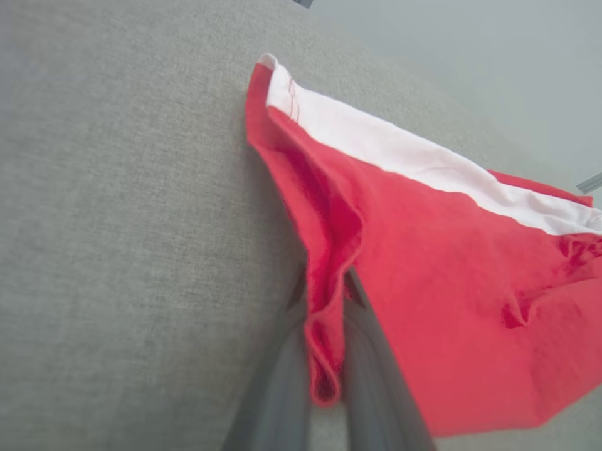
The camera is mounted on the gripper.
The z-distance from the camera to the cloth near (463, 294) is 14.2 centimetres.
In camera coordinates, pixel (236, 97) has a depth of 16.2 centimetres.
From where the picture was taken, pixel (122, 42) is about 14.5 centimetres away.
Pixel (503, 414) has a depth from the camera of 12.7 centimetres.
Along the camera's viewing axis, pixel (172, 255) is 11.3 centimetres out.
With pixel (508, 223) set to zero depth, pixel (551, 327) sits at -4.7 centimetres.
